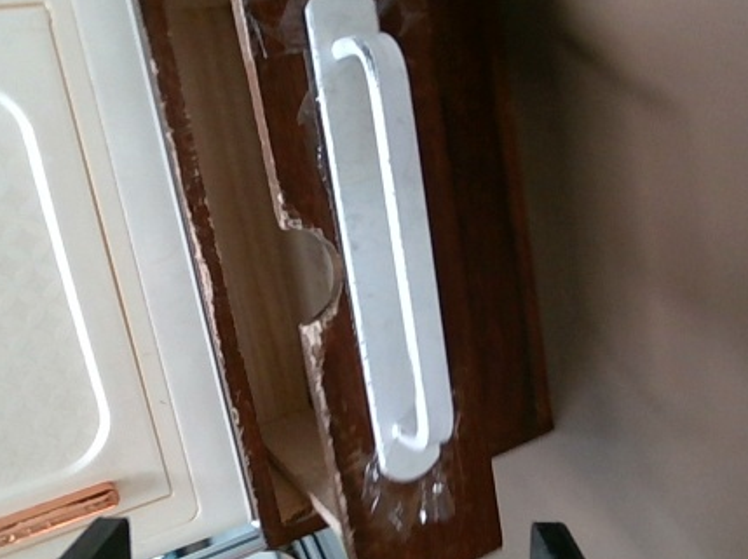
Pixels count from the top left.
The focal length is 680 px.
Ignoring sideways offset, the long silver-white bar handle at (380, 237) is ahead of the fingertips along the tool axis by one hundred twenty-four millimetres.
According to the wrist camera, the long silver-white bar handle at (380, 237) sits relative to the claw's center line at fifty-one millimetres up.
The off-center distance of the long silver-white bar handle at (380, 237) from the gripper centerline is fifteen millimetres right.
